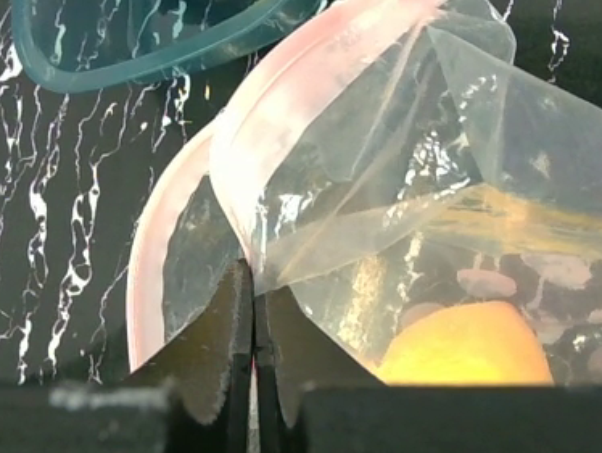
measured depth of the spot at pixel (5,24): 55.1 centimeters
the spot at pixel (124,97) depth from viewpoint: 47.6 centimeters
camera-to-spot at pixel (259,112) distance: 13.2 centimeters
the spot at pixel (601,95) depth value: 33.0 centimeters
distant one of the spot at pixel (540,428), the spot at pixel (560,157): The spot at pixel (560,157)
